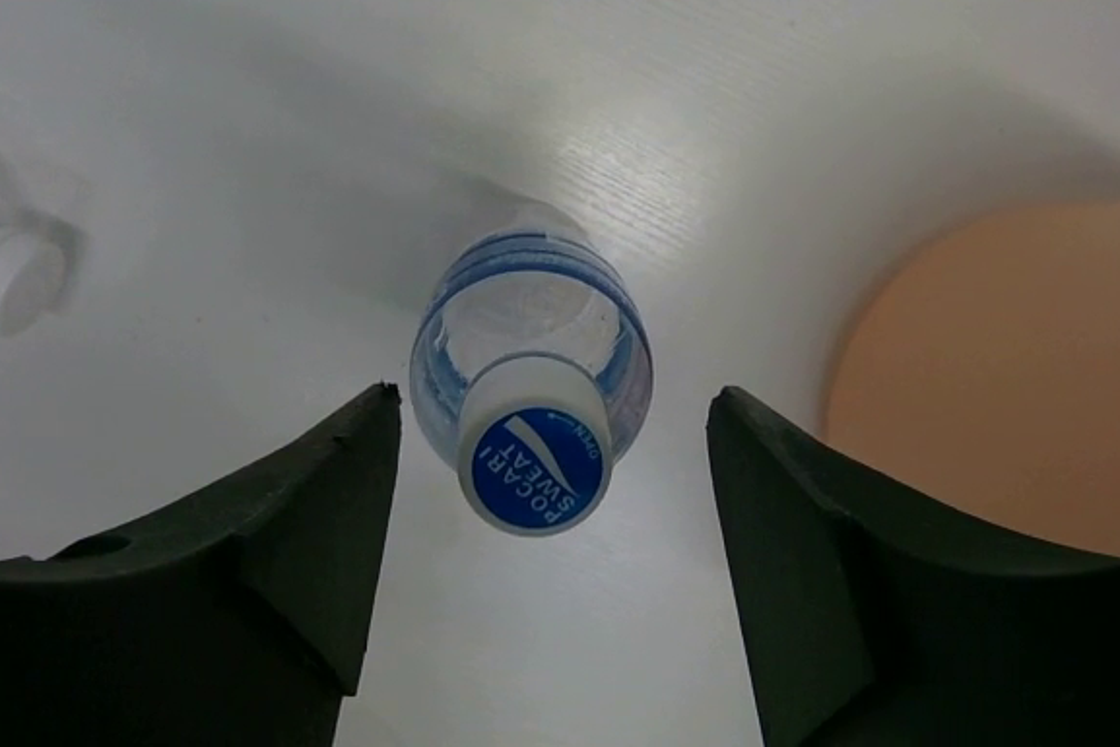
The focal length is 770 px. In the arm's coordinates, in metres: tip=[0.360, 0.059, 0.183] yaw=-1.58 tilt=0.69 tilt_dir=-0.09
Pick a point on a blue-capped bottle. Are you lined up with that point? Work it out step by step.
Blue-capped bottle: pixel (528, 359)
Where the gripper would land if lowered vertically: (553, 401)
Gap right in the picture ~ -0.004 m
Gap up in the picture ~ 0.008 m
Picture right, in the arm's axes = (cos(yaw), sin(yaw)) = (cos(-1.58), sin(-1.58)) = (-0.009, -1.000)
Picture up, in the arm's axes = (-sin(yaw), cos(yaw)) = (1.000, -0.009)
Move = gap right * picture right + gap up * picture up = -0.004 * (-0.009, -1.000) + 0.008 * (1.000, -0.009) = (0.008, 0.004) m
Goal = tip + move = (0.360, 0.059) + (0.008, 0.004) = (0.368, 0.063) m
Length of the move = sqrt(0.008**2 + 0.004**2) = 0.009 m
Lined up (within 0.02 m)? 0.009 < 0.02, so yes
